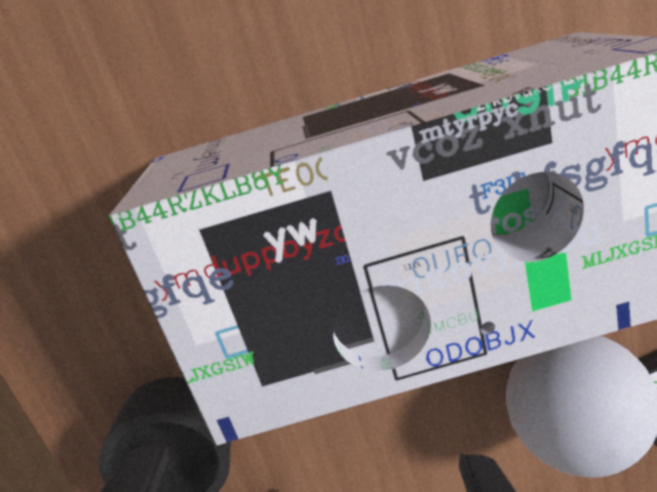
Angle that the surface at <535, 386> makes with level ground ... 77°
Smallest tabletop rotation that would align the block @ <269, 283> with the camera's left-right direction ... 16°
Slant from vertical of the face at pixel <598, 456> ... 78°
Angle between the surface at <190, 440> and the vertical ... 90°
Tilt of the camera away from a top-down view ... 23°
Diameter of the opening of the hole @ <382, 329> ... 2.9 centimetres
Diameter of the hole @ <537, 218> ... 2.7 centimetres
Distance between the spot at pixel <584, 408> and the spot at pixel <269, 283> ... 12.7 centimetres
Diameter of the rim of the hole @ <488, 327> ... 0.4 centimetres
